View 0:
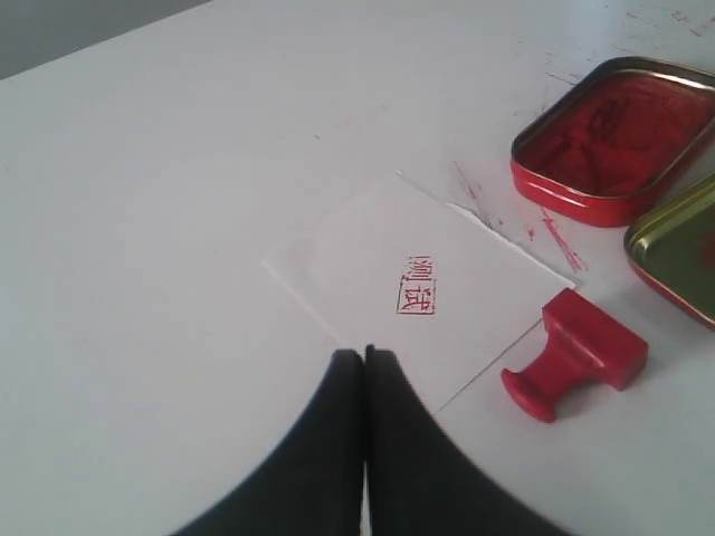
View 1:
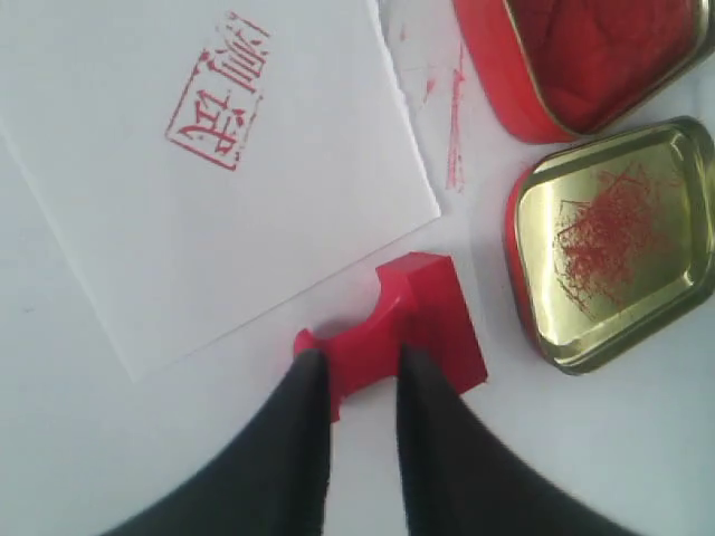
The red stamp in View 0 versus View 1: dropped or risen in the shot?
Dropped
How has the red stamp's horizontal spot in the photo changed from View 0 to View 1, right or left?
Left
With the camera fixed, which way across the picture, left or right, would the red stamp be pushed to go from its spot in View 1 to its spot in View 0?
Right
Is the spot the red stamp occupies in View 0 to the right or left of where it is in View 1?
Right
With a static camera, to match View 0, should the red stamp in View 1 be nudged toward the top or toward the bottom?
Toward the bottom
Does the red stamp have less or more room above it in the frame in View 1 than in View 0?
Less
